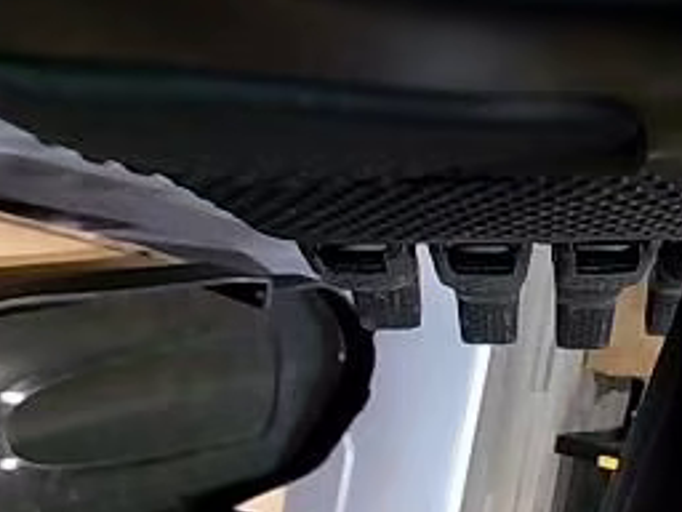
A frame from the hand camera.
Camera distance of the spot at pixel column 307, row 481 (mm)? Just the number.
566
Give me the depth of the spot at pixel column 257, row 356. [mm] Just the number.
445
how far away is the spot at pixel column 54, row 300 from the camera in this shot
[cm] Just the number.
34.7
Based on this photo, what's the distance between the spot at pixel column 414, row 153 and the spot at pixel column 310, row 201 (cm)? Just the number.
3.0
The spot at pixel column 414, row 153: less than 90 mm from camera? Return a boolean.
true
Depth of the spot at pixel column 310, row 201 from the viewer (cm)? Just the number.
9.2
